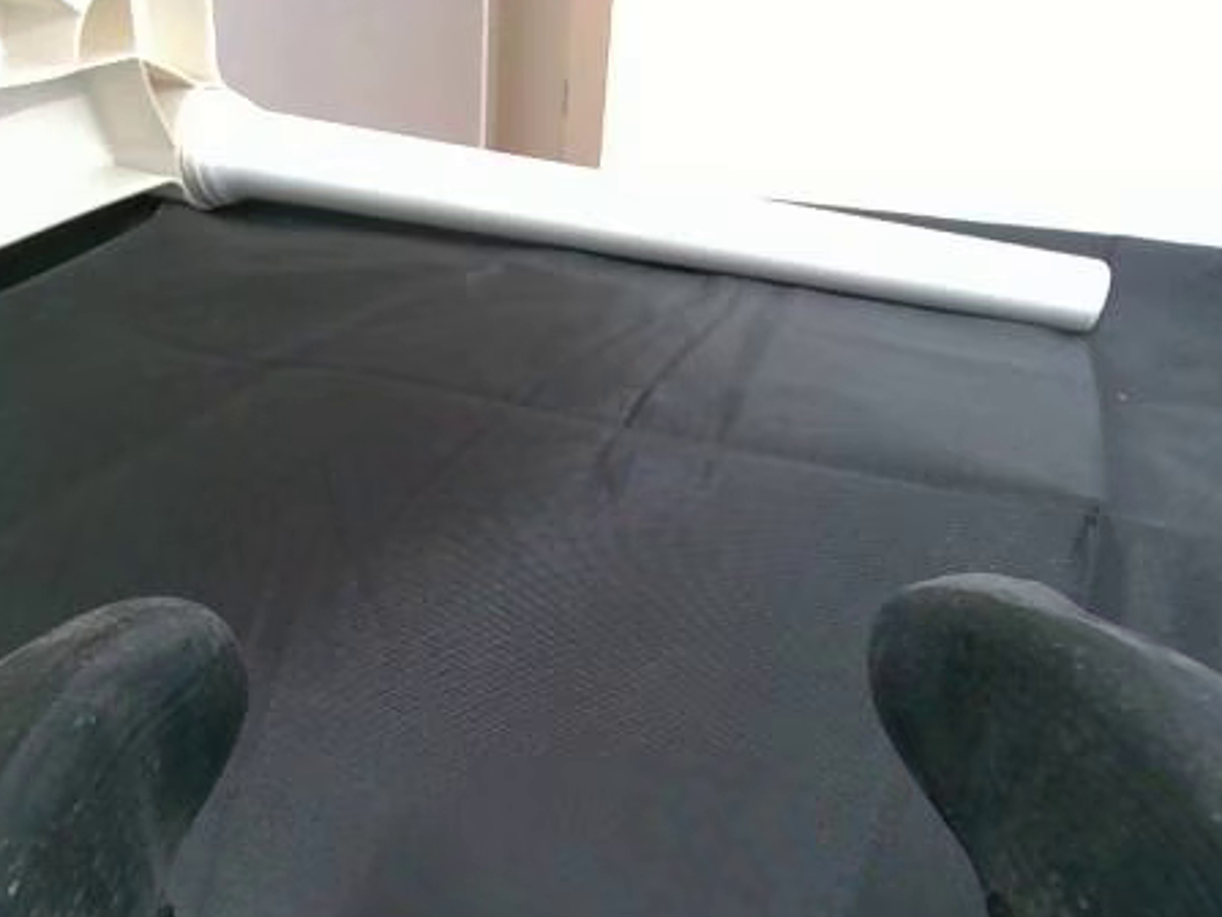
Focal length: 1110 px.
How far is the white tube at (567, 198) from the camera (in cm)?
44.0
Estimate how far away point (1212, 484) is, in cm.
28.5
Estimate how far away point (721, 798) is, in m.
0.176
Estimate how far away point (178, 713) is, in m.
0.087
